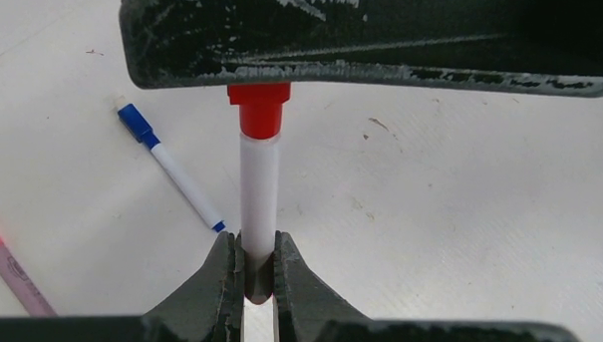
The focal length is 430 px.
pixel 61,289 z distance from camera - 24.8cm.
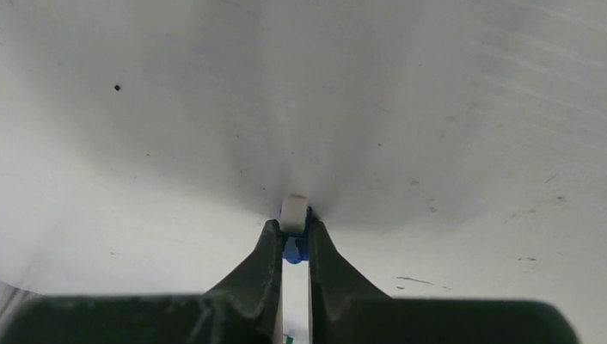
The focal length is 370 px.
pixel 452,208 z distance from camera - 12.3cm.
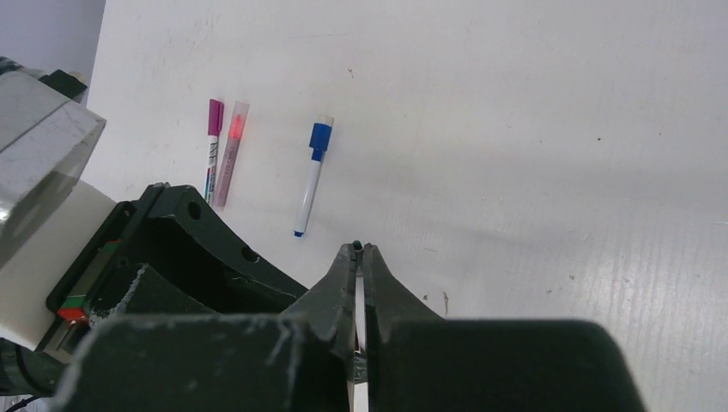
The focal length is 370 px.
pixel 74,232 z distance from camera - 13.1cm.
